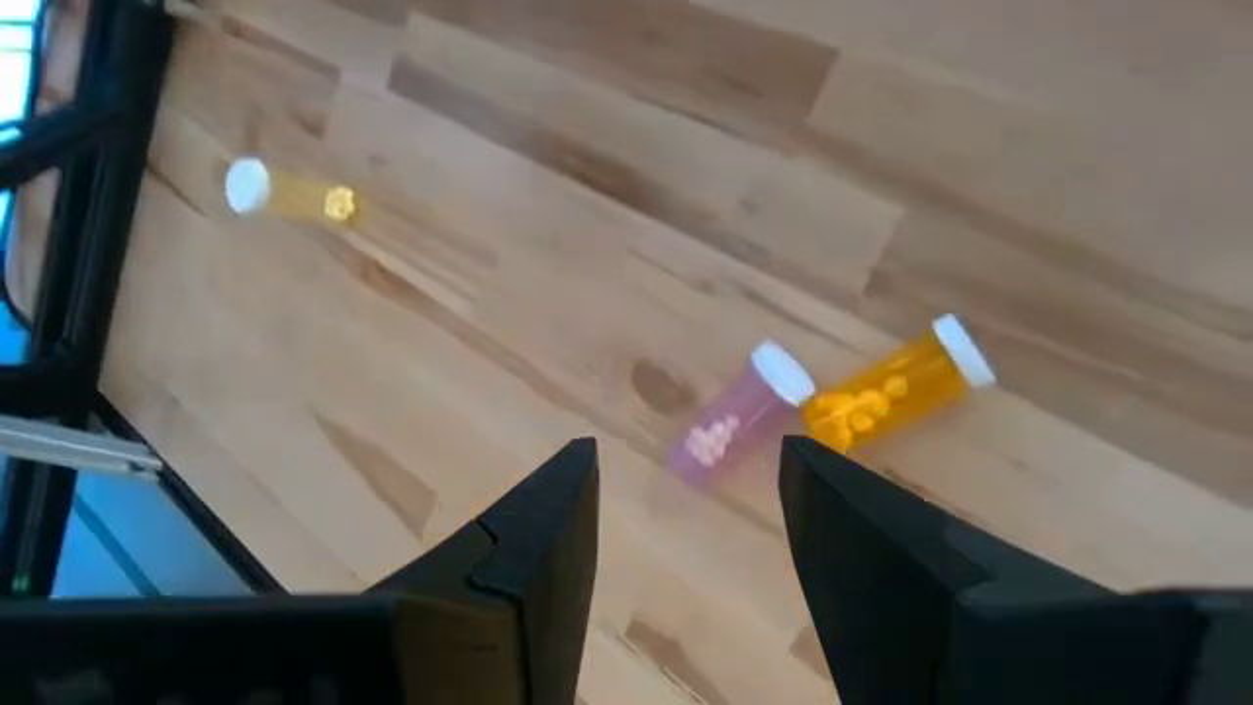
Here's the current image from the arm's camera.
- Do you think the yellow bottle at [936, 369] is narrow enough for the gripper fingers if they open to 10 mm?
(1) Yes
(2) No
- 2
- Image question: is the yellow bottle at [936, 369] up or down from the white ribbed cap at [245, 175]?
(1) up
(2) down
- 2
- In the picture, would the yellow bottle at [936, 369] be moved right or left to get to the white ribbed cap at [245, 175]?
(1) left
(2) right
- 1
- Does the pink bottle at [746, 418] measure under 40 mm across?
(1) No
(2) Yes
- 2
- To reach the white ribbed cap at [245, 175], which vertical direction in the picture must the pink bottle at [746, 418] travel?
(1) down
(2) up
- 2
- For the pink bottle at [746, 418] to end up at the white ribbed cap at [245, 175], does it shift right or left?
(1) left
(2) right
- 1
